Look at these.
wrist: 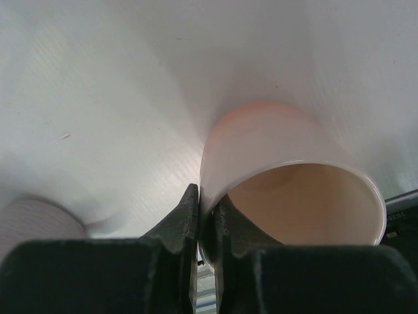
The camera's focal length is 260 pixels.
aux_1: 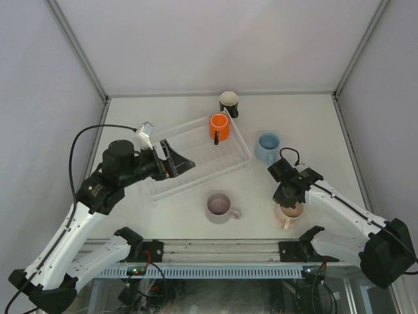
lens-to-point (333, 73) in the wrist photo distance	167 mm
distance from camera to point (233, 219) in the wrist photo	93 mm
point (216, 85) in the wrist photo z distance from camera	181 mm
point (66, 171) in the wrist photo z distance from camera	234 mm
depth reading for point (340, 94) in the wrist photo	173 mm
